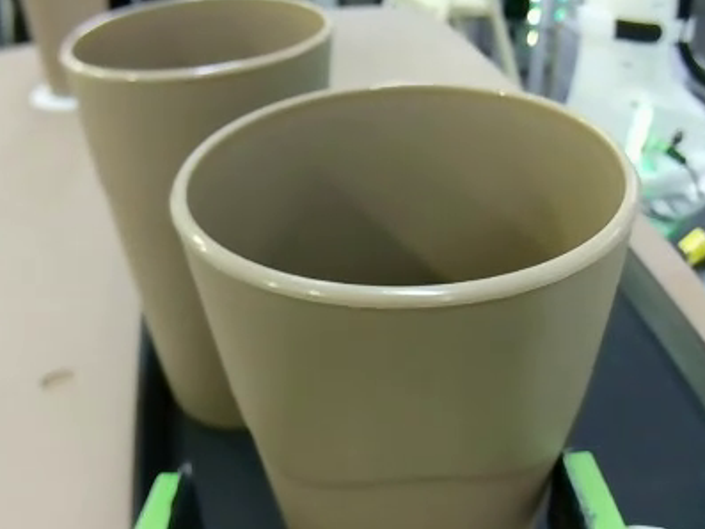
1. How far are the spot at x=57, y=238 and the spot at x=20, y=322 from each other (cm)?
roughly 8 centimetres
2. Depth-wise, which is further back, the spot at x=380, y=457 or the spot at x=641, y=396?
the spot at x=641, y=396
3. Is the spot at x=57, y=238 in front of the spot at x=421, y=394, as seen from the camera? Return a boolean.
false
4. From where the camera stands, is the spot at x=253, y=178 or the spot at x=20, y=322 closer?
the spot at x=253, y=178
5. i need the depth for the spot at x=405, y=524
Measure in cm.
roughly 12 centimetres
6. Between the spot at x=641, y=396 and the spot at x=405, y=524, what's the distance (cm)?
roughly 20 centimetres
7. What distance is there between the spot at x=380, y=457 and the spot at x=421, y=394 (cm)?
roughly 2 centimetres
